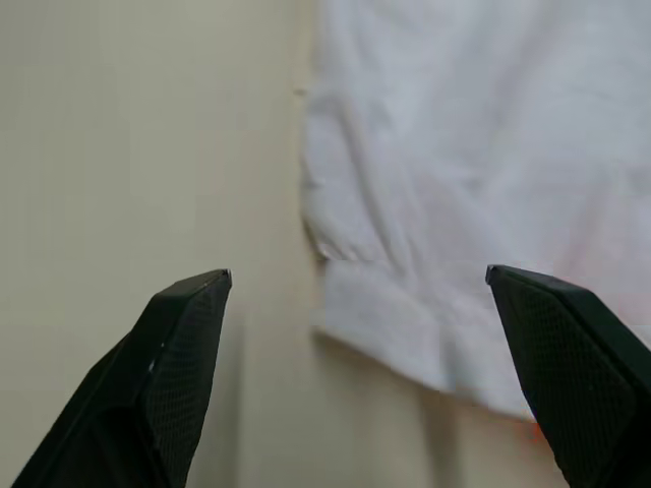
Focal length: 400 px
The spot at (367, 200) sits 149 mm from the camera.
The spot at (345, 230) sits 145 mm from the camera.
The spot at (174, 352) sits 66 mm from the camera.
The spot at (569, 468) sits 72 mm from the camera.
The spot at (309, 147) sits 164 mm from the camera.
The spot at (429, 462) sits 128 mm from the camera.
The distance from the spot at (309, 147) to the spot at (174, 352) is 115 mm.
